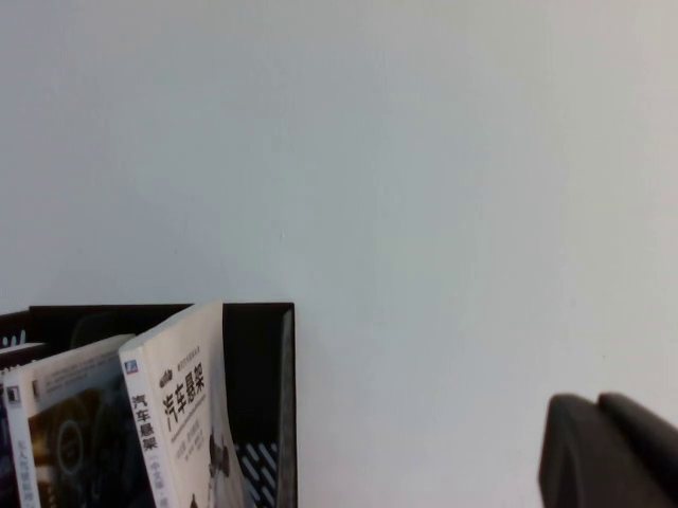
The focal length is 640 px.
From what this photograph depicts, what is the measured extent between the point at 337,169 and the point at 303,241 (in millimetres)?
71

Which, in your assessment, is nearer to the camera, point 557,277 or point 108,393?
point 108,393

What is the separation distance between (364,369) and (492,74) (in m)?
0.28

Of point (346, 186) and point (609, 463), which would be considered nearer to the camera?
point (609, 463)

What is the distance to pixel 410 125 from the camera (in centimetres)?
56.9

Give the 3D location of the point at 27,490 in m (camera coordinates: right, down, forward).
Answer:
(-0.185, 0.133, 0.387)

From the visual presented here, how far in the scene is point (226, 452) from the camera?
54.5 cm

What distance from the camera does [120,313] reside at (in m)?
0.58

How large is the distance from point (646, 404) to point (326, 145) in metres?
0.36

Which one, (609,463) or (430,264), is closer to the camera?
(609,463)

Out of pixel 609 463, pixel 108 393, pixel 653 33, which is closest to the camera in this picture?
pixel 609 463

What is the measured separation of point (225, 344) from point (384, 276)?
0.514 feet

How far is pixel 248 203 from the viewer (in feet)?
1.90

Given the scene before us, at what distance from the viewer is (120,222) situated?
587 millimetres

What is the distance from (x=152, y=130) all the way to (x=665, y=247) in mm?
463

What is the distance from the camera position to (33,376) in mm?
397

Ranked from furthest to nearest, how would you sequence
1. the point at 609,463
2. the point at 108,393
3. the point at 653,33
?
the point at 653,33
the point at 108,393
the point at 609,463

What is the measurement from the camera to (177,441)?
0.44m

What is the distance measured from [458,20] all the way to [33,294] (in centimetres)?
45.4

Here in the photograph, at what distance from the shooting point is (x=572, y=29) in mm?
558

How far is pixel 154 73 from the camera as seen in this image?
1.903 feet

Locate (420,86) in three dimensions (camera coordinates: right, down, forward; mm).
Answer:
(74, -161, 568)

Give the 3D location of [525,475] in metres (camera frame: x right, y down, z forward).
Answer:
(0.168, 0.184, 0.573)
